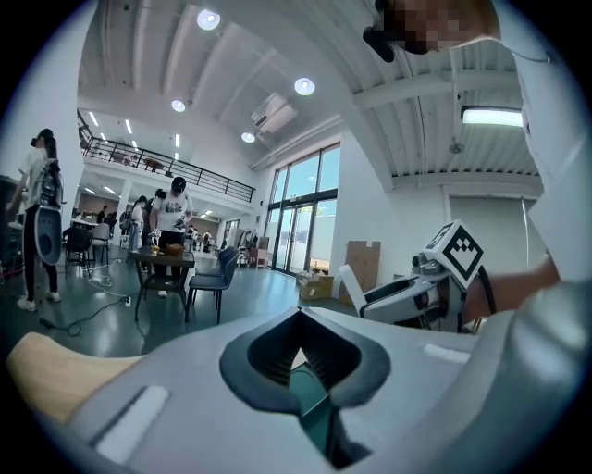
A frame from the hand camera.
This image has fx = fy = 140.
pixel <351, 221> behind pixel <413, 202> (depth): 0.83 meters.
